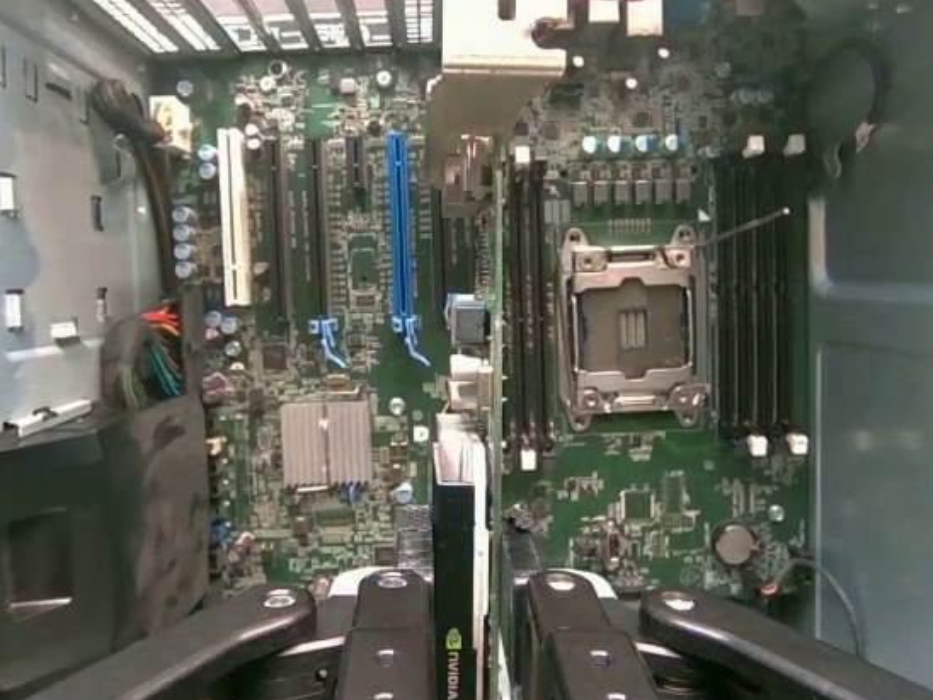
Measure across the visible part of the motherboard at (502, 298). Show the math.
True size ≈ 30.4 cm
Endpoints: (204, 305), (801, 293)
Size in the image = √((801 − 204)² + (305 − 293)²) = 597 px
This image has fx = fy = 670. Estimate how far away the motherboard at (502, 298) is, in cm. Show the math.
Distance from the camera = focal length × true size ÷ size in the image = 670 × 30.4 ÷ 597 = 34.1 cm
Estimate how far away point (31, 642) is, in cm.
20.9
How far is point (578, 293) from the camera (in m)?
0.34
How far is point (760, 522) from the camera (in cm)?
34.8
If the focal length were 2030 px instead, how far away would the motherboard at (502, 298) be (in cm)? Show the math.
Distance from the camera = focal length × true size ÷ size in the image = 2030 × 30.4 ÷ 597 = 103.4 cm
